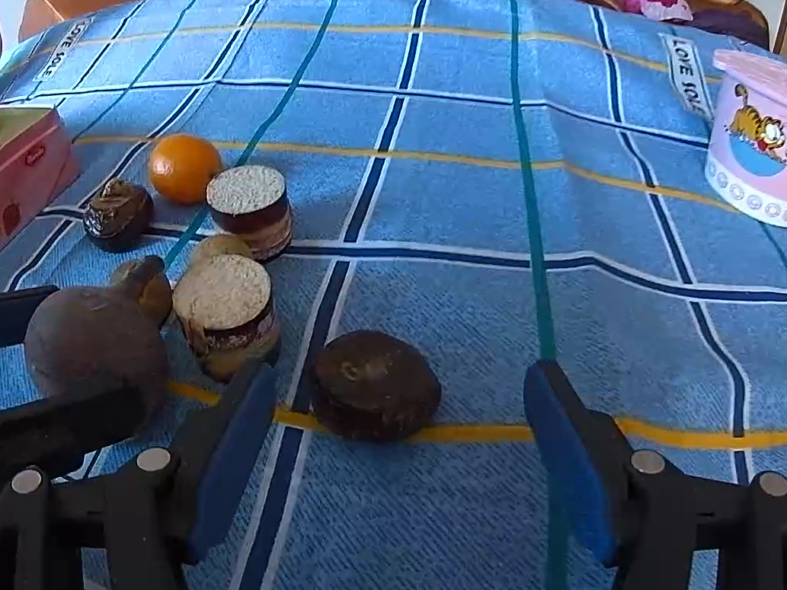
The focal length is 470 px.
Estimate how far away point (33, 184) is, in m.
0.21
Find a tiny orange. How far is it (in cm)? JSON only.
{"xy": [182, 164], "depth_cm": 20.7}
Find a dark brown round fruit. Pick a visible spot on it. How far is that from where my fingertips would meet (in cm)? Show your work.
Where the fingertips would meet: at (400, 373), depth ≈ 12.9 cm
Dark brown round fruit: at (376, 387), depth ≈ 12.3 cm
Ahead = object depth − fingertip depth = 12.3 − 12.9 = -0.6 cm
Right of the fingertips ≈ -0.7 cm
Down from the fingertips ≈ 0.3 cm
Straight-line distance = √(ahead² + right² + down²) = √((-0.6)² + (-0.7)² + 0.3²) = 1.0 cm
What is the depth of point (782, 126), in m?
0.18
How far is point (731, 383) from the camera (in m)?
0.13
